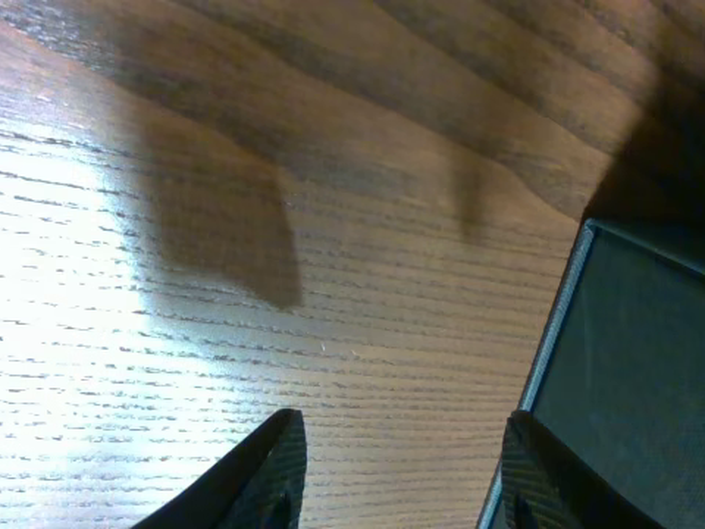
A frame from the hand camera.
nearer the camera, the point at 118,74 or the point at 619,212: The point at 118,74.
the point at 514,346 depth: 5.5 inches.
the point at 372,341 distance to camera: 4.9 inches.
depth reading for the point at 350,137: 4.0 inches.
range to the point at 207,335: 4.4 inches.
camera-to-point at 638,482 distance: 4.5 inches.
